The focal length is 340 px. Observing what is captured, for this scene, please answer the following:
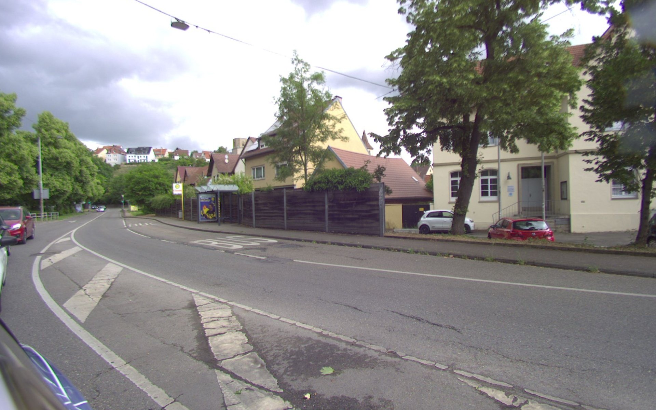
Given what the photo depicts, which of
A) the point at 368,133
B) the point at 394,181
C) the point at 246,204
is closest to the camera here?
the point at 368,133

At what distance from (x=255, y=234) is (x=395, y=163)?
24.5m

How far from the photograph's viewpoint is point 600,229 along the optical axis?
62.5ft

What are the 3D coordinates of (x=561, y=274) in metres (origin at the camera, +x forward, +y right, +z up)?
(6.89, 4.83, -1.39)

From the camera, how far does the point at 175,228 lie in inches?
984

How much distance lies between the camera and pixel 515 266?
25.3ft

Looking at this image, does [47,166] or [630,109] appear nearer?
[630,109]

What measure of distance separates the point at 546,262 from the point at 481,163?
246 inches

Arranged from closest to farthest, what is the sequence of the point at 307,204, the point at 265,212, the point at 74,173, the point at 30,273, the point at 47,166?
the point at 30,273, the point at 307,204, the point at 265,212, the point at 47,166, the point at 74,173

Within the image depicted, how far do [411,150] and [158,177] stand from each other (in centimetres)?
4447

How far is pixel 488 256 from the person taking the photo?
8.50 m

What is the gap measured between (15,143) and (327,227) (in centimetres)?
3697

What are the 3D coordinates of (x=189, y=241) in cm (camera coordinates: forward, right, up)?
(1589, -621, -168)

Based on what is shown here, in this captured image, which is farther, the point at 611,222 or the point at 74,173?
the point at 74,173

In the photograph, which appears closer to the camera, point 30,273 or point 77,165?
point 30,273

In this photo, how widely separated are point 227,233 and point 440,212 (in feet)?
44.7

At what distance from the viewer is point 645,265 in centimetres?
683

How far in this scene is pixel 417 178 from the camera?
1484 inches

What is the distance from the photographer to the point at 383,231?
13190mm

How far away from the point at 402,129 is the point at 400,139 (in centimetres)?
42

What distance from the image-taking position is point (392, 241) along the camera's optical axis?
39.4 feet

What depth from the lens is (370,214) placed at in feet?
44.5

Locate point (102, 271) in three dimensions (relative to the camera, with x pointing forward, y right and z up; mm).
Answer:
(8294, -5363, -1600)
